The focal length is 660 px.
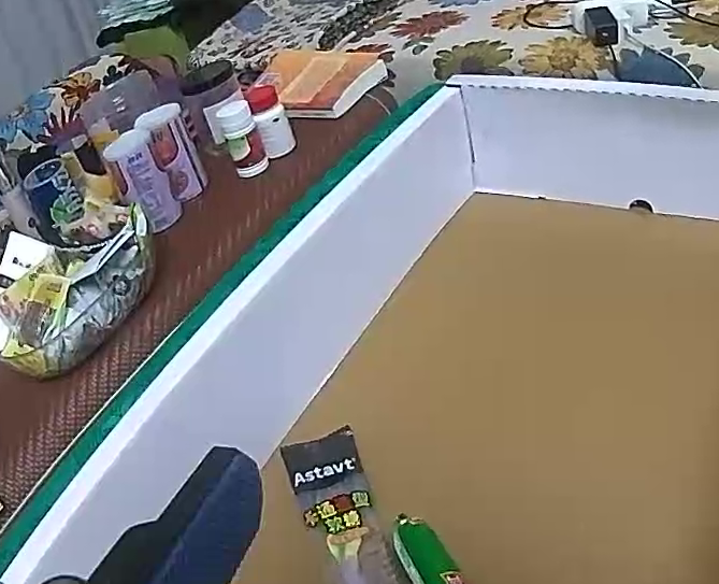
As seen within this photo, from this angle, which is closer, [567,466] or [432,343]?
[567,466]

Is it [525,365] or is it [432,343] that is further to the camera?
[432,343]

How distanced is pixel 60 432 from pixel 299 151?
484 mm

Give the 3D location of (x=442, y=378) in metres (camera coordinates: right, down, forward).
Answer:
(0.050, 0.053, 0.406)

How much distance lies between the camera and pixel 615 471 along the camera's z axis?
32.0 cm

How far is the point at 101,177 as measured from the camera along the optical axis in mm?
798

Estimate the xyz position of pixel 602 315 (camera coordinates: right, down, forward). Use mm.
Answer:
(155, 16, 406)

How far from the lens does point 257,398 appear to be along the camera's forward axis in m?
0.376

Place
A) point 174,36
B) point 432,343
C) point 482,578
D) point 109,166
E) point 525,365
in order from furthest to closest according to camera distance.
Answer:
1. point 174,36
2. point 109,166
3. point 432,343
4. point 525,365
5. point 482,578

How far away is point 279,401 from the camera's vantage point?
393 mm

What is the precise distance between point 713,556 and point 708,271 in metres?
0.213

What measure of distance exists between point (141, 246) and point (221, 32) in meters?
0.867

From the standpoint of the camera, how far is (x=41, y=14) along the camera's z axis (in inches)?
99.58

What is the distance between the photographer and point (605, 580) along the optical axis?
27.7 centimetres

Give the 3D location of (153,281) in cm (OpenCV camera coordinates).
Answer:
(-23.7, -1.1, 73.4)

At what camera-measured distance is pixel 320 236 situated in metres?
0.398

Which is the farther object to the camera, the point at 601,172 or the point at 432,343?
the point at 601,172

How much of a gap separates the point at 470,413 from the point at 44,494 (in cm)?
30.6

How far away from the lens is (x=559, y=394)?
370mm

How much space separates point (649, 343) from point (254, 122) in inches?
24.24

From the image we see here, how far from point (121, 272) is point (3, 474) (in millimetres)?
241

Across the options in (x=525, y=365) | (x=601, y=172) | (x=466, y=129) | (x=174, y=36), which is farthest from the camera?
(x=174, y=36)

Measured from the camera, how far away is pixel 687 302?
0.390 metres
